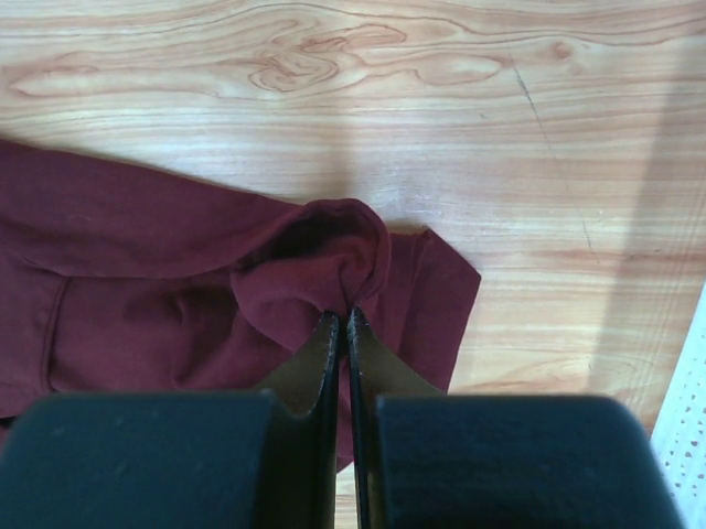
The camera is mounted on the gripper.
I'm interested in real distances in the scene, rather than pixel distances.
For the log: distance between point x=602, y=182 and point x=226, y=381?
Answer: 24.4 cm
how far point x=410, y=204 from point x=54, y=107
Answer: 20.0 cm
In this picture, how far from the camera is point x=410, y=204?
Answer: 24.4 cm
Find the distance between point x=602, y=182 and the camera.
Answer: 24.0 cm
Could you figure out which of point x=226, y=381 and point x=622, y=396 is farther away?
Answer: Point x=622, y=396
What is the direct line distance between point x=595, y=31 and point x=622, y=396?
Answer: 23.1 cm
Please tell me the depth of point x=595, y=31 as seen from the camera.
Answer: 21.4 cm
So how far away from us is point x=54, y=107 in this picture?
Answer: 22.5 cm
